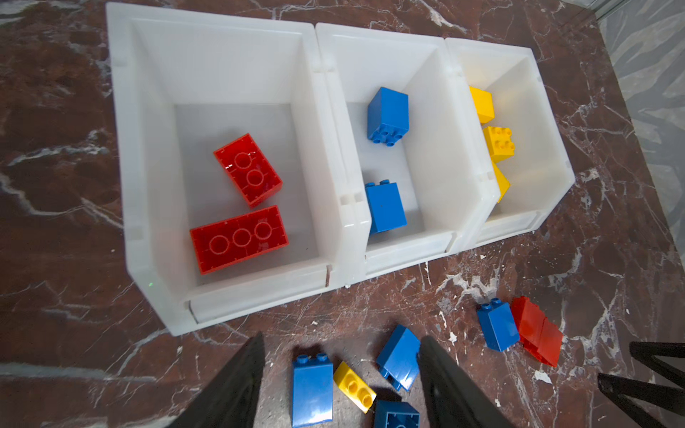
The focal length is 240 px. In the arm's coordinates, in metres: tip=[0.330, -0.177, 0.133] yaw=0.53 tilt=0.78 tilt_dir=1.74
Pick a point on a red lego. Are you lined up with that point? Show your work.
Red lego: at (229, 241)
Where the gripper would land if it went straight down: (294, 311)
Gap right in the picture ≈ -0.055 m
Gap up in the picture ≈ 0.051 m
Picture right, in the arm's axes = (cos(yaw), sin(yaw)) = (cos(0.53), sin(0.53)) = (0.863, 0.506)
Picture up, in the arm's axes = (-sin(yaw), cos(yaw)) = (-0.506, 0.863)
Move = gap right * picture right + gap up * picture up = -0.055 * (0.863, 0.506) + 0.051 * (-0.506, 0.863) = (-0.073, 0.016) m
New position = tip + move = (0.330, -0.177) + (-0.073, 0.016) = (0.257, -0.161) m
Distance to move = sqrt((-0.073)^2 + 0.016^2) = 0.075 m
Lined up (within 0.02 m)? 0.075 >= 0.02, so no
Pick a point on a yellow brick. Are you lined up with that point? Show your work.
Yellow brick: at (350, 384)
Where the gripper would land if it went straight down: (294, 311)
Gap right in the picture ≈ 0.044 m
Gap up in the picture ≈ -0.051 m
Picture right, in the arm's axes = (cos(yaw), sin(yaw)) = (cos(0.53), sin(0.53)) = (0.863, 0.506)
Picture up, in the arm's axes = (-sin(yaw), cos(yaw)) = (-0.506, 0.863)
Move = gap right * picture right + gap up * picture up = 0.044 * (0.863, 0.506) + (-0.051) * (-0.506, 0.863) = (0.064, -0.022) m
New position = tip + move = (0.330, -0.177) + (0.064, -0.022) = (0.394, -0.199) m
Distance to move = sqrt(0.064^2 + (-0.022)^2) = 0.068 m
Lined up (within 0.02 m)? 0.068 >= 0.02, so no
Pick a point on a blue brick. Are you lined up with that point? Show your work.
Blue brick: at (496, 317)
Where the gripper would land if it went straight down: (294, 311)
Gap right in the picture ≈ 0.210 m
Gap up in the picture ≈ -0.013 m
Picture right, in the arm's axes = (cos(yaw), sin(yaw)) = (cos(0.53), sin(0.53)) = (0.863, 0.506)
Picture up, in the arm's axes = (-sin(yaw), cos(yaw)) = (-0.506, 0.863)
Move = gap right * picture right + gap up * picture up = 0.210 * (0.863, 0.506) + (-0.013) * (-0.506, 0.863) = (0.188, 0.095) m
New position = tip + move = (0.330, -0.177) + (0.188, 0.095) = (0.518, -0.082) m
Distance to move = sqrt(0.188^2 + 0.095^2) = 0.211 m
Lined up (within 0.02 m)? 0.211 >= 0.02, so no
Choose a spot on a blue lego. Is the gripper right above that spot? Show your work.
Blue lego: at (389, 106)
Where the gripper would land if it went straight down: (294, 311)
Gap right in the picture ≈ 0.079 m
Gap up in the picture ≈ 0.180 m
Picture right, in the arm's axes = (cos(yaw), sin(yaw)) = (cos(0.53), sin(0.53)) = (0.863, 0.506)
Picture up, in the arm's axes = (-sin(yaw), cos(yaw)) = (-0.506, 0.863)
Move = gap right * picture right + gap up * picture up = 0.079 * (0.863, 0.506) + 0.180 * (-0.506, 0.863) = (-0.023, 0.195) m
New position = tip + move = (0.330, -0.177) + (-0.023, 0.195) = (0.307, 0.018) m
Distance to move = sqrt((-0.023)^2 + 0.195^2) = 0.196 m
Lined up (within 0.02 m)? 0.196 >= 0.02, so no
